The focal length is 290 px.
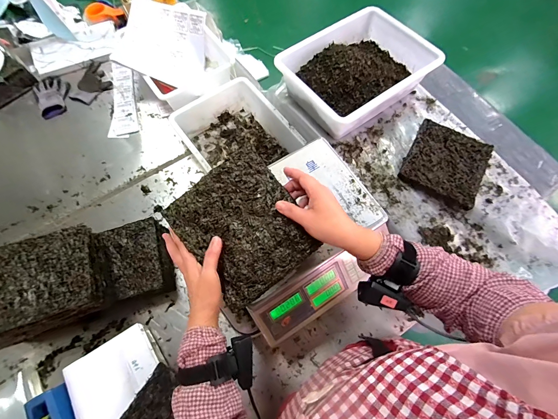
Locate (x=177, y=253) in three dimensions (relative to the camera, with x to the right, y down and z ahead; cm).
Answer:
(-16.6, 7.2, 47.2)

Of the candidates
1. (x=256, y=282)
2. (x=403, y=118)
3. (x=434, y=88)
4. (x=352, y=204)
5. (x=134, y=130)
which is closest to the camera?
(x=256, y=282)

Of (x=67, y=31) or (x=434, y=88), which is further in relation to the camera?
(x=434, y=88)

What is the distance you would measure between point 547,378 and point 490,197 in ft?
1.972

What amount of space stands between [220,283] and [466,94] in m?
1.464

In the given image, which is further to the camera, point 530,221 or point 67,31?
point 67,31

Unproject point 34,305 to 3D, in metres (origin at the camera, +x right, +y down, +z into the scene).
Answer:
(-0.491, 0.193, 0.577)

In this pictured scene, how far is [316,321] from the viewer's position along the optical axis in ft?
2.428

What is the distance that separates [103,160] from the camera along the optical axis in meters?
0.910

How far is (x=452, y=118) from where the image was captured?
0.785 m

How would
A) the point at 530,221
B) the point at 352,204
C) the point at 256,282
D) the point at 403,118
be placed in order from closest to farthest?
the point at 256,282
the point at 352,204
the point at 530,221
the point at 403,118

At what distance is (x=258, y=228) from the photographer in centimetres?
44.6

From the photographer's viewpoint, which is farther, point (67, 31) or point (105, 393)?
point (67, 31)

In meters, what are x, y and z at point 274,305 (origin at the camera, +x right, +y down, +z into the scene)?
(-0.009, 0.182, 0.544)

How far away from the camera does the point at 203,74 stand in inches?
40.66

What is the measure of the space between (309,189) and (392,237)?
0.134 m

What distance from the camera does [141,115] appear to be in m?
0.969

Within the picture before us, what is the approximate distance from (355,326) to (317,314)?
8.10 inches

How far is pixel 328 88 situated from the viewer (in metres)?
0.736

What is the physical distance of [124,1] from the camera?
1.089 meters

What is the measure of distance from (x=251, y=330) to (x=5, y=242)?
776 mm

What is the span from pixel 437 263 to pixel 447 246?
1.069 feet

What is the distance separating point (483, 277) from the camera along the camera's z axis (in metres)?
0.383
